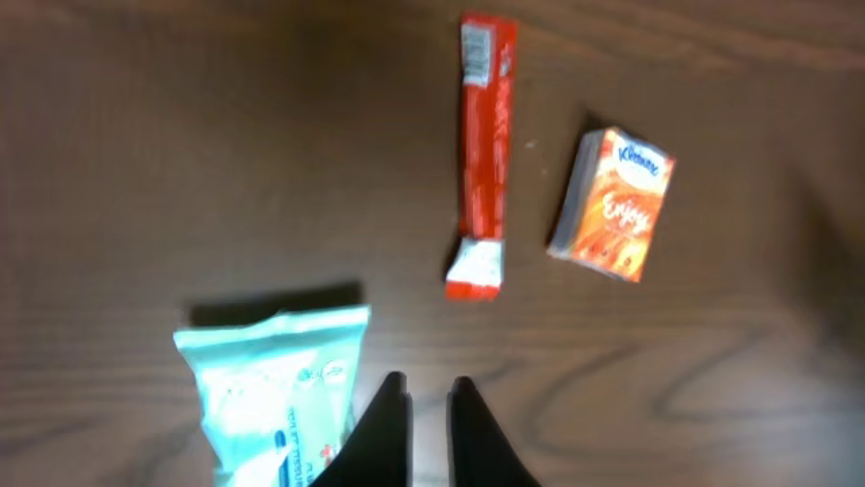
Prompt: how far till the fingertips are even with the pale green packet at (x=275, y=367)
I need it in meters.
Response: 0.09 m along the approach axis.

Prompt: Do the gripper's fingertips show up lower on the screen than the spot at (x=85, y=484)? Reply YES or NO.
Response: NO.

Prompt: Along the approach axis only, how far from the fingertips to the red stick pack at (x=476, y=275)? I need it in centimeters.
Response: Looks like 14 cm.

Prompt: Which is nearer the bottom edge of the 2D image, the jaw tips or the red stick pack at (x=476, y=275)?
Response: The jaw tips are closer to the bottom edge than the red stick pack at (x=476, y=275).

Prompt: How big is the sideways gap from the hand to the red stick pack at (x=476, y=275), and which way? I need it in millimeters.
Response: Close to 23 mm right.

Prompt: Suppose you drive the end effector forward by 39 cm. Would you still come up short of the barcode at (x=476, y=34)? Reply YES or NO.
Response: NO

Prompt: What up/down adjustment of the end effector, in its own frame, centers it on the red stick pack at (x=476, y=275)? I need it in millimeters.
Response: Move the gripper 49 mm down.

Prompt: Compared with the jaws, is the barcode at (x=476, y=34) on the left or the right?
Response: Looks like right.

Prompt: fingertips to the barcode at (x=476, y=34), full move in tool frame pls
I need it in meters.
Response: Move 0.02 m right, 0.07 m up and 0.19 m forward.

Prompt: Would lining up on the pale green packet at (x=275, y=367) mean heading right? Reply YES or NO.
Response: NO

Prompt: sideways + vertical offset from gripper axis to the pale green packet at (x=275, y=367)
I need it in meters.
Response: Shift 0.08 m left and 0.07 m down.

